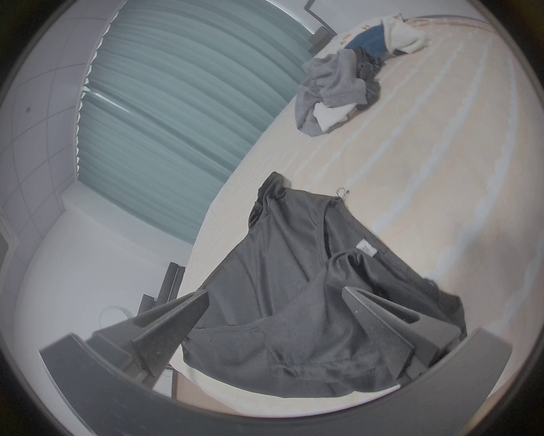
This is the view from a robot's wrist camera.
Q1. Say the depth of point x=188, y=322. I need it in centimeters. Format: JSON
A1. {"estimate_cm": 6.3}

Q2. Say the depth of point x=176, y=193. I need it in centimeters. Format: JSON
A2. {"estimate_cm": 176.5}

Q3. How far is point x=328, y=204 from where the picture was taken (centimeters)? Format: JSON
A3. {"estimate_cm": 19.8}

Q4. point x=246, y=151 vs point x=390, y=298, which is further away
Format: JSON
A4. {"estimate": "point x=246, y=151"}

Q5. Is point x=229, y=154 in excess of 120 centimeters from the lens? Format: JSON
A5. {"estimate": true}

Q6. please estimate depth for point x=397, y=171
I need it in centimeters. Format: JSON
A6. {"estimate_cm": 14.2}

